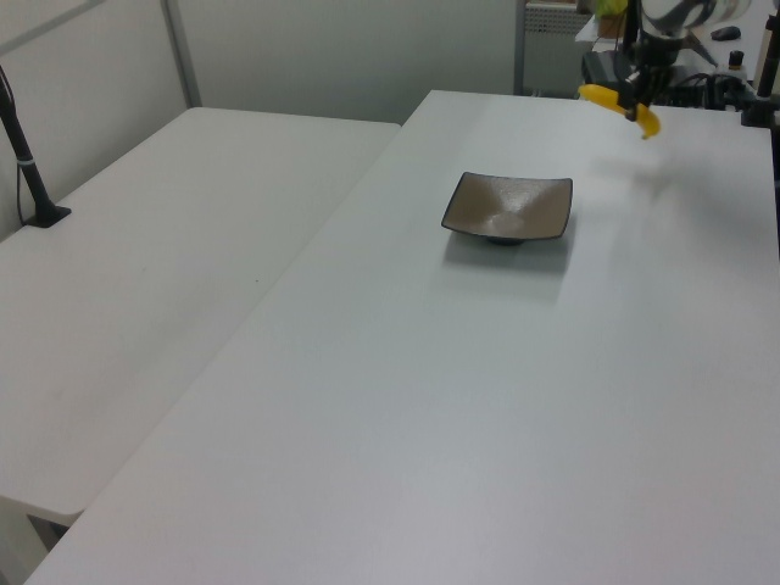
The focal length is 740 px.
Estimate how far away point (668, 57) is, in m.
1.331
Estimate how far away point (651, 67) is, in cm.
136.1
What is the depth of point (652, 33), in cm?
130.6
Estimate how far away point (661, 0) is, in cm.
115.1
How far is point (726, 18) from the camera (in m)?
1.201
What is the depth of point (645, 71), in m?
1.357
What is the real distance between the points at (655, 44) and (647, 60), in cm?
3.1
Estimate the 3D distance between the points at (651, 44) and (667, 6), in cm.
18.0
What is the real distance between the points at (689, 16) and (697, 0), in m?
0.046
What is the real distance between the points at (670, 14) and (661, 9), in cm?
1.7
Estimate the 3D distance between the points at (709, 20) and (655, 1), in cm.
10.2
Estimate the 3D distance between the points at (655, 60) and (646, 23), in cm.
6.7
